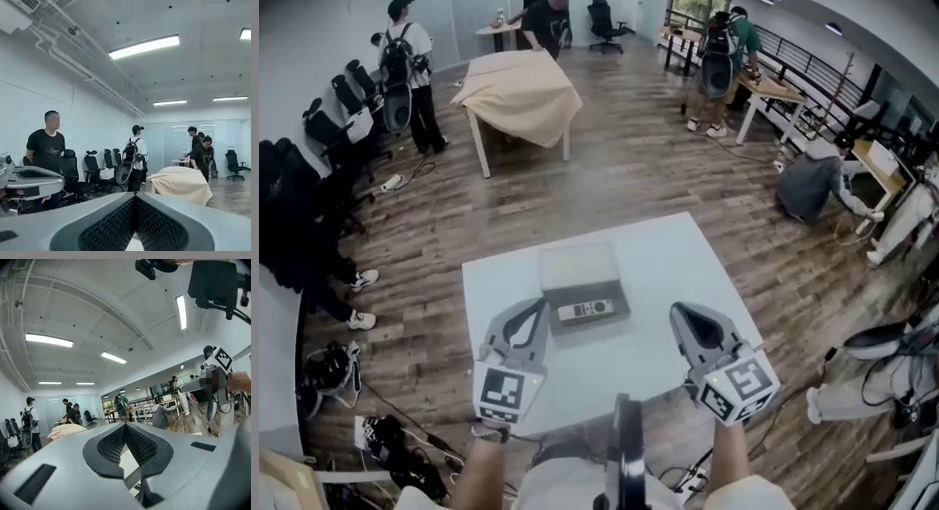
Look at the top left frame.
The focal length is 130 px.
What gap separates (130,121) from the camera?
5866 millimetres

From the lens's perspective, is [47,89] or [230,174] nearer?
[47,89]

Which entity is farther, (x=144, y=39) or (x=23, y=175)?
(x=144, y=39)

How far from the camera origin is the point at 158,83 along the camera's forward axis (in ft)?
16.725

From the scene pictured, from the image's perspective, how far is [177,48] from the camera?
303.8 centimetres

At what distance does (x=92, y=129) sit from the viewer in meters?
3.763

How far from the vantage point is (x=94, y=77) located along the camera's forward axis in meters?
2.944

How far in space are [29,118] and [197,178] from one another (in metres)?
2.995

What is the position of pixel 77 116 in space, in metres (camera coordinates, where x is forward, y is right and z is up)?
(3.290, -1.187, 0.234)

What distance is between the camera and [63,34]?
220.1 centimetres

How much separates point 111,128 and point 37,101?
8.474 feet

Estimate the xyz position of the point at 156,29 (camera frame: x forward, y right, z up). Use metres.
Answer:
(2.495, 0.625, 2.053)

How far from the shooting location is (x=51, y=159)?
5.107 feet

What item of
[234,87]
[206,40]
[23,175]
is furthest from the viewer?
[234,87]

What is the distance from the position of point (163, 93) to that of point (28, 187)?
5836 millimetres

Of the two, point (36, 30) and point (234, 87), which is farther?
point (234, 87)

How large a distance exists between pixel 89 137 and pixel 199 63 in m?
3.805

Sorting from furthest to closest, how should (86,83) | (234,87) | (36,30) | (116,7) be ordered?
(234,87) → (86,83) → (116,7) → (36,30)

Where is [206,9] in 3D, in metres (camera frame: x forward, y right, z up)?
(1.774, 1.422, 2.129)

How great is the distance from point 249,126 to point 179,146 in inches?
118.41

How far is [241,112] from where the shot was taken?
433.4cm

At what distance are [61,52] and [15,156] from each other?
6.410ft

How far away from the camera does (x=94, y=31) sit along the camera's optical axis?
2662 mm
